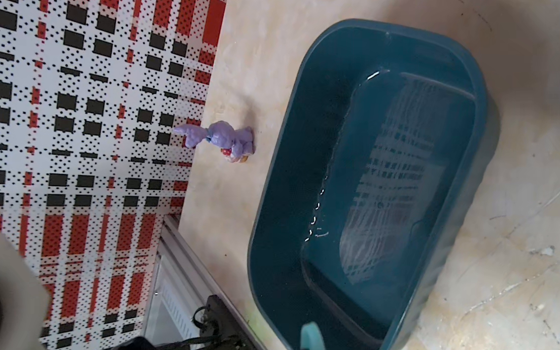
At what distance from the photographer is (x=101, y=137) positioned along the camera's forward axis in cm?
55.4

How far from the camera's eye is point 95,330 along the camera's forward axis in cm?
64.8

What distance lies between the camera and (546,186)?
0.641 feet

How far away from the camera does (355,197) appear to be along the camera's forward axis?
308mm

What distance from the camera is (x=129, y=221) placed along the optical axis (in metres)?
0.620

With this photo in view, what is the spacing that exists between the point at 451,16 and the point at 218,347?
1.380 feet

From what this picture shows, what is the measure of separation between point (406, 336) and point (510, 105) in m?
0.169

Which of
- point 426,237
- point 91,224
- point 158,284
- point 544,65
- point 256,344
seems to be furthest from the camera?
point 158,284

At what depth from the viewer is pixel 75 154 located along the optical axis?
0.542 metres

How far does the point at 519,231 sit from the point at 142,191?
1.852 ft

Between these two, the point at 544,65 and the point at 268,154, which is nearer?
the point at 544,65

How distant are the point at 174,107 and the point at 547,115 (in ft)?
1.743

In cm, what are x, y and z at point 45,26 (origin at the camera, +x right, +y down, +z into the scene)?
(-28.8, -17.1, 47.8)

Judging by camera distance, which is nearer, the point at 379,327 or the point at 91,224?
the point at 379,327

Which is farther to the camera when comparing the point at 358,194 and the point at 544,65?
the point at 358,194

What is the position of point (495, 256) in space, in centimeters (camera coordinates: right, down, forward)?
(14.9, 5.3, 21.5)

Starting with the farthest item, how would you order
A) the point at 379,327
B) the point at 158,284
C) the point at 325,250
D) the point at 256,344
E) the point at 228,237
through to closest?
the point at 158,284 > the point at 228,237 > the point at 256,344 > the point at 325,250 > the point at 379,327

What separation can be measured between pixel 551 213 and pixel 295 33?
308 millimetres

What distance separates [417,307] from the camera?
0.227 m

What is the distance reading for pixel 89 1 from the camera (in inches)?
19.47

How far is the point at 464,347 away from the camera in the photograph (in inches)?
8.91

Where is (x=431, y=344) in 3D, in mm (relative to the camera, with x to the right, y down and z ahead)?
(118, 123, 246)
